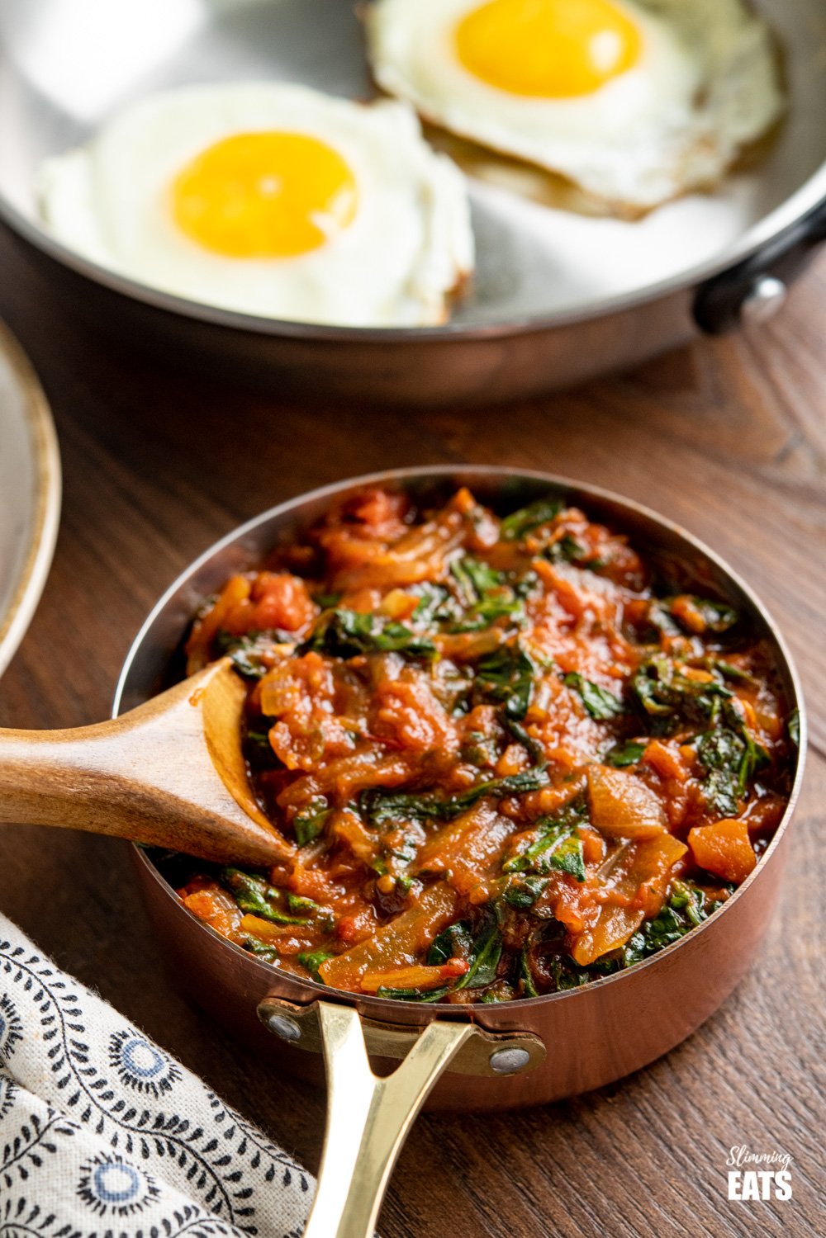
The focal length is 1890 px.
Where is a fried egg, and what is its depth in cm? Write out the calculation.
Position in the image: (269, 205)
Opposite edges: (39, 176), (469, 235)
Apparent span = √((469 − 39)² + (235 − 176)²) = 434 px
Real span ≈ 10.1 cm
Distance = focal length × real span ÷ apparent span = 1890 × 10.1 ÷ 434 = 44.0 cm
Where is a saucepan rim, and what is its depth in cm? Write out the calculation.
Position in the image: (503, 474)
Opposite edges: (116, 687), (805, 752)
Apparent span = √((805 − 116)² + (752 − 687)²) = 692 px
Real span ≈ 12.5 cm
Distance = focal length × real span ÷ apparent span = 1890 × 12.5 ÷ 692 = 34.1 cm
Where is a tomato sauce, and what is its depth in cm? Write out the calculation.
Position in the image: (486, 750)
Opposite edges: (244, 750), (789, 755)
Apparent span = √((789 − 244)² + (755 − 750)²) = 545 px
Real span ≈ 9.2 cm
Distance = focal length × real span ÷ apparent span = 1890 × 9.2 ÷ 545 = 31.9 cm
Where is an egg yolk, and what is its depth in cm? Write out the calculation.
Position in the image: (264, 196)
Opposite edges: (173, 203), (356, 188)
Apparent span = √((356 − 173)² + (203 − 188)²) = 184 px
Real span ≈ 4.2 cm
Distance = focal length × real span ÷ apparent span = 1890 × 4.2 ÷ 184 = 43.1 cm
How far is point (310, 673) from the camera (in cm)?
32.8
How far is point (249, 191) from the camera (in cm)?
43.5
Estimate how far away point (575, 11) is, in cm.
47.6
